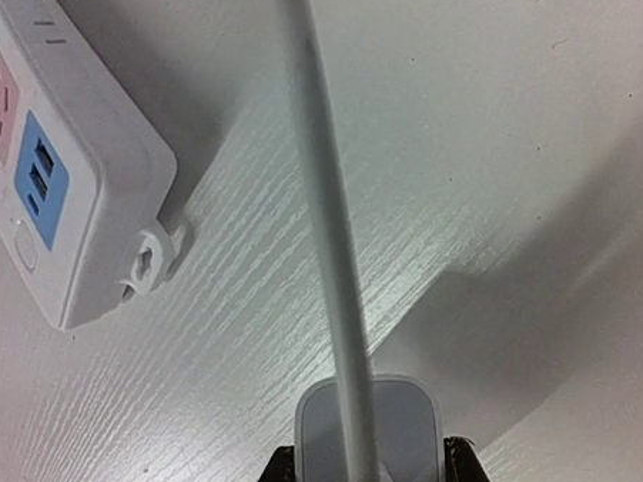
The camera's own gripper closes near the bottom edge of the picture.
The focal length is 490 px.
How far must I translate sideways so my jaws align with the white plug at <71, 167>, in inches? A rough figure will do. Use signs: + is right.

-3

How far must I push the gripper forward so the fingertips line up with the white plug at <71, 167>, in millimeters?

57

